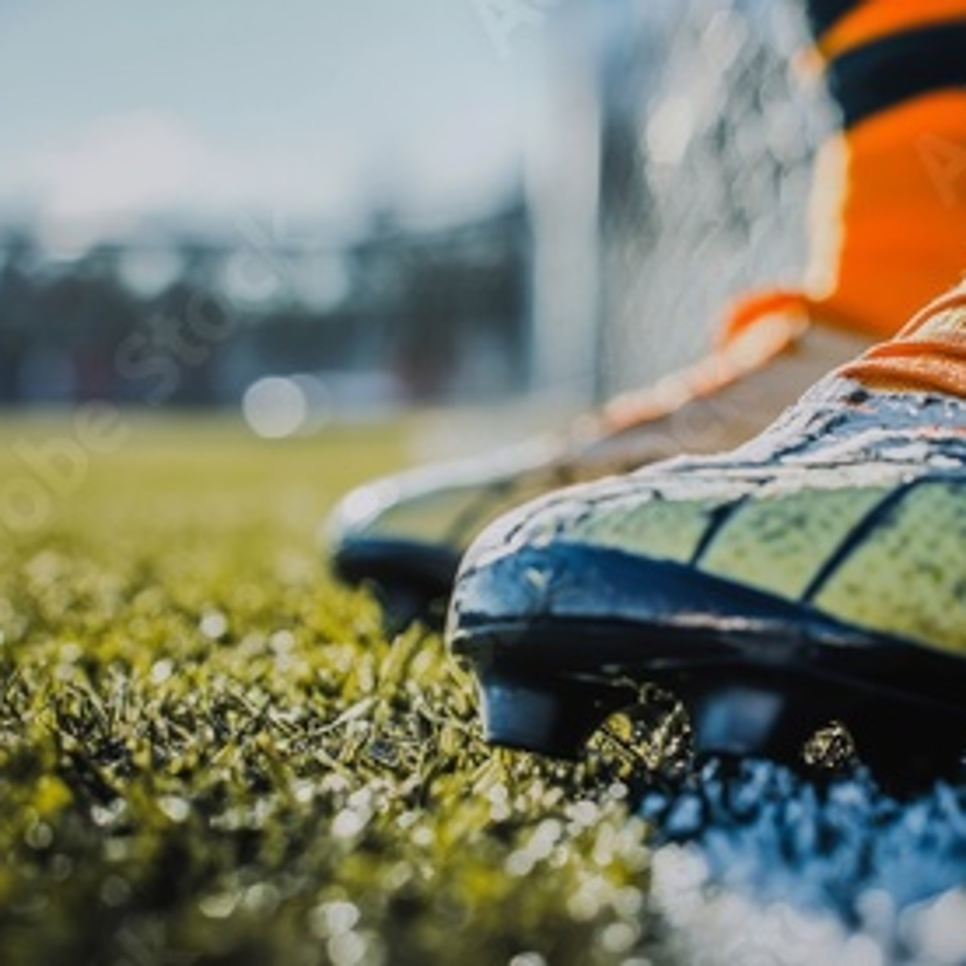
**Question:** I'd like to know which is nearer the camera: the soccer cleat @ (593, 449) or the cleat stud @ (544, 712). Answer in a sentence.
**Answer:** It's the cleat stud.

**Question:** Estimate the real-world distance between the soccer cleat @ (593, 449) and the cleat stud @ (544, 712). In cm, please. Tell me briefly.
**Answer:** About 29.2 cm apart.

